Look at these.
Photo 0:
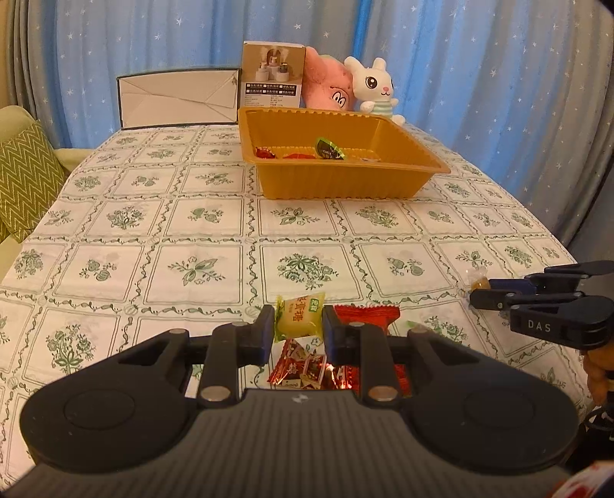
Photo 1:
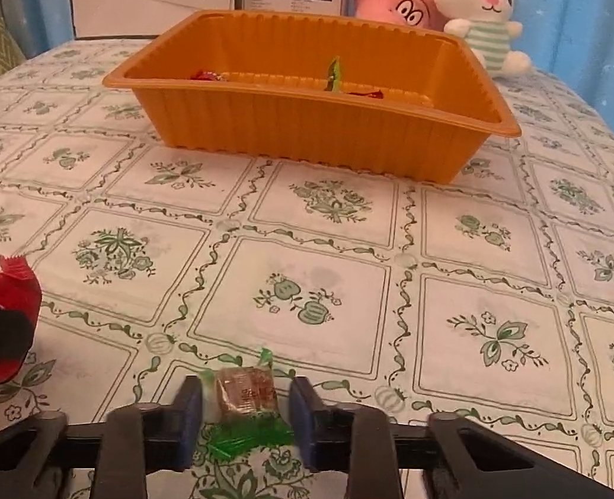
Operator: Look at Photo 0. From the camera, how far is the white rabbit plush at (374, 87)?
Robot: 55.3 centimeters
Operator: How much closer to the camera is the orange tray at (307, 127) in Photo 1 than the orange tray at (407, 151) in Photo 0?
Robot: 13.9 centimeters
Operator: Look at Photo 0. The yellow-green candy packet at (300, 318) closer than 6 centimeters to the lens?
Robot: no
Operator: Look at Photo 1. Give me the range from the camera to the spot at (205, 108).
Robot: 27.2 centimeters
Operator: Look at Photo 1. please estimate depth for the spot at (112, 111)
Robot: 35.9 centimeters
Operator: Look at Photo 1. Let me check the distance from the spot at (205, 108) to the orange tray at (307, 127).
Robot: 6.6 centimeters
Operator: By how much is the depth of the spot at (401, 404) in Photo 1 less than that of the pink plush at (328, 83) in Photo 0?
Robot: 40.3 centimeters
